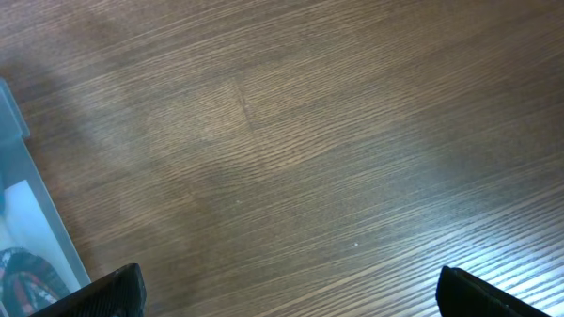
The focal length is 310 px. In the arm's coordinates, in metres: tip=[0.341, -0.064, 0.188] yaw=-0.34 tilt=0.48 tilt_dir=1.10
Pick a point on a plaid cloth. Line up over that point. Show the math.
Plaid cloth: pixel (32, 286)
Spot straight below the gripper: (285, 213)
Error right in the picture: about -0.211 m
Error up in the picture: about -0.059 m
Picture right, in the arm's axes = (cos(yaw), sin(yaw)) = (cos(-0.34), sin(-0.34)) = (0.943, -0.333)
Picture up, in the arm's axes = (-sin(yaw), cos(yaw)) = (0.333, 0.943)
Move = error right * picture right + error up * picture up = -0.211 * (0.943, -0.333) + (-0.059) * (0.333, 0.943) = (-0.219, 0.015) m
Goal = tip + move = (0.341, -0.064) + (-0.219, 0.015) = (0.122, -0.049) m
Distance to move = sqrt((-0.219)^2 + 0.015^2) = 0.220 m
Lined up before moving (within 0.02 m)? 0.220 >= 0.02, so no
